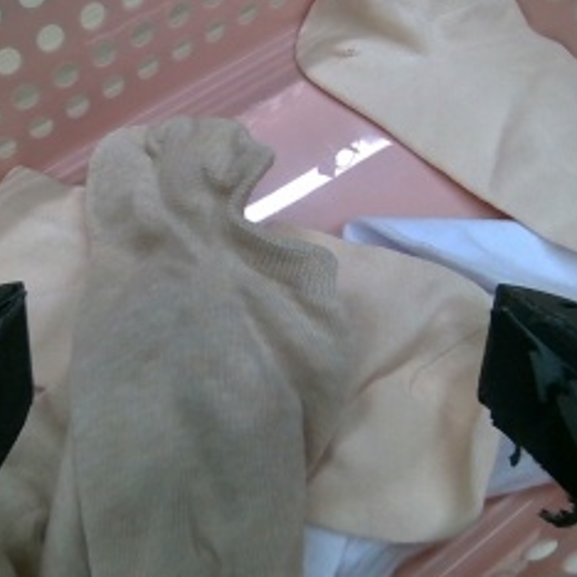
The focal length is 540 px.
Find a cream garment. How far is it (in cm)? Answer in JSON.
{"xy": [408, 464], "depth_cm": 14.4}
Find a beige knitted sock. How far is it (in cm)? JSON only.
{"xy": [210, 373], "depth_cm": 13.8}
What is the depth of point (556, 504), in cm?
15.5
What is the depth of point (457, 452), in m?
0.144
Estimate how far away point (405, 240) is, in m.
0.171
